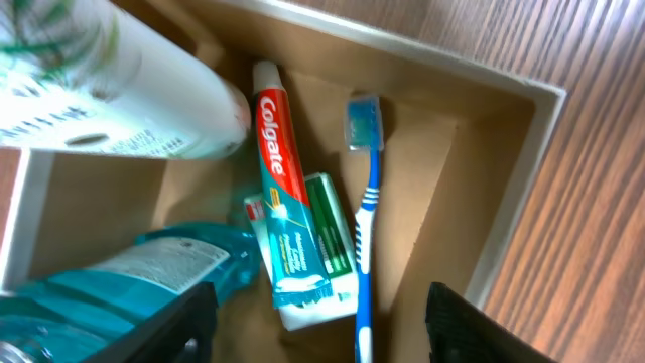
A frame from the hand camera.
From the viewpoint, pixel (224, 163) is farther than pixel (62, 42) by approximately sixteen centimetres.
From the viewpoint, pixel (362, 221) is farther than pixel (61, 83) by approximately thirteen centimetres.
The depth of pixel (181, 197) is twenty-three centimetres.
The camera sees pixel (337, 295) at a depth of twenty centimetres.
From the lens, pixel (598, 287) is about twenty-one centimetres away.
The estimated distance from pixel (61, 83) to pixel (337, 295) is seventeen centimetres.
From pixel (598, 287) to pixel (362, 221) it is sixteen centimetres.
